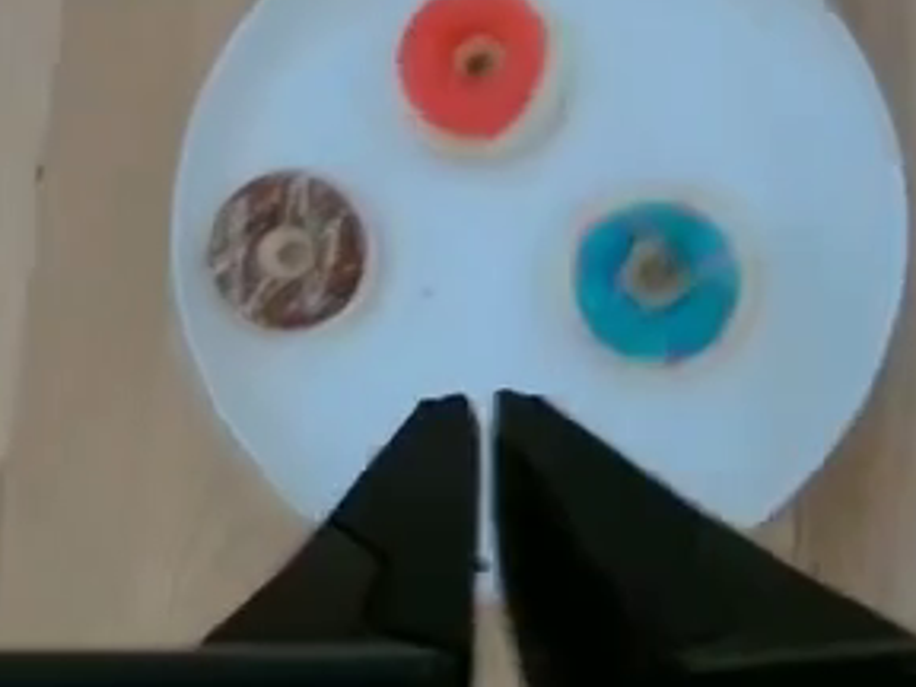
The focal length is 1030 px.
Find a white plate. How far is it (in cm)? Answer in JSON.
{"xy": [723, 103], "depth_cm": 29.2}
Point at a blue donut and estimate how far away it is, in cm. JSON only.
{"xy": [666, 329], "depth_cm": 27.8}
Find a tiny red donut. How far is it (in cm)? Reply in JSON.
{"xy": [475, 39], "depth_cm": 29.1}
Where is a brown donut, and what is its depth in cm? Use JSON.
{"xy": [284, 256], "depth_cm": 29.7}
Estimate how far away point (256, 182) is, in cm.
30.1
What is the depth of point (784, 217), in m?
0.285
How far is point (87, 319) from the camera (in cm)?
32.9
